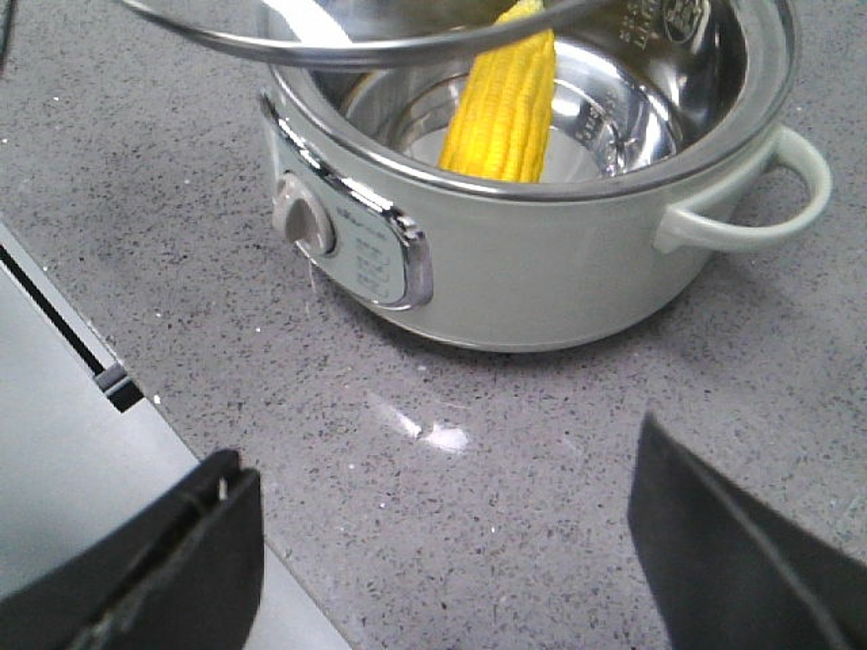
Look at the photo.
Q1. To slide the knob horizontally in the image until it touches the corn, which way does the knob move, left or right?
A1. right

Q2. In a Ken Burns effect going from the corn to the knob, does the view drift left or right?
A2. left

